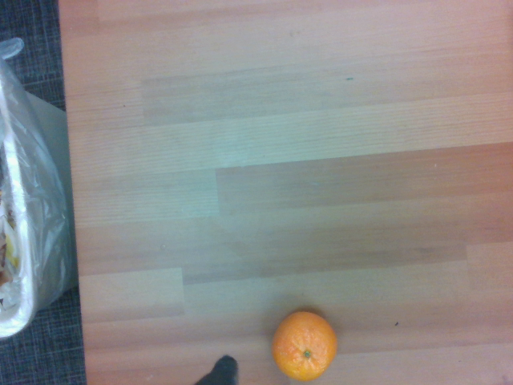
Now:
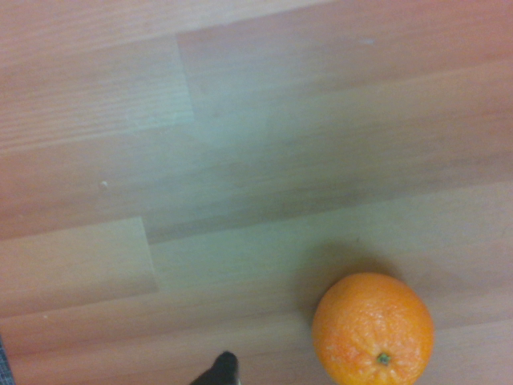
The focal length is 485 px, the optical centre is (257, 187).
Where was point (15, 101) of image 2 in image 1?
[122, 195]
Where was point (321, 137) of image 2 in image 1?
[286, 232]
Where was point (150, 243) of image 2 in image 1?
[183, 283]
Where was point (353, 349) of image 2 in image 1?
[291, 347]
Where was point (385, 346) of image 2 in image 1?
[308, 347]
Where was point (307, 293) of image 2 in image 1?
[271, 323]
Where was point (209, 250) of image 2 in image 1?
[217, 291]
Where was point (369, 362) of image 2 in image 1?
[299, 355]
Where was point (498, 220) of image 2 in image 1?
[380, 289]
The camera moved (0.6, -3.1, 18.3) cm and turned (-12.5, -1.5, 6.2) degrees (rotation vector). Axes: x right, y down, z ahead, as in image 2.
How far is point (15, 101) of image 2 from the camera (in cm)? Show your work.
Same point in image 1: (122, 195)
Lens distortion: small
Without the rotation = (122, 195) rotated by (12.5, 1.5, -6.2) degrees = (129, 103)
Parallax in x = 129 - 15 = 114 px
Pixels from centre = 129 - 257 = -128 px
Depth = (focal length * move right - pixels from centre * move ahead) / parallax = (485 * 0.6 - (-128) * 18.3) / 114 = (291 - (-2342.4)) / 114 = 2633.4 / 114 = 23.1 cm
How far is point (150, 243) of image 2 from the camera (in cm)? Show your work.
Same point in image 1: (183, 283)
Lens distortion: small
Without the rotation = (183, 283) rotated by (12.5, 1.5, -6.2) degrees = (202, 183)
Parallax in y = 183 - 243 = -60 px
Pixels from centre = 183 - 187 = -4 px
Depth = (focal length * move down - pixels from centre * move ahead) / parallax = (485 * (-3.1) - (-4) * 18.3) / (-60) = (-1503.5 - (-73.2)) / (-60) = -1430.3 / (-60) = 23.8 cm
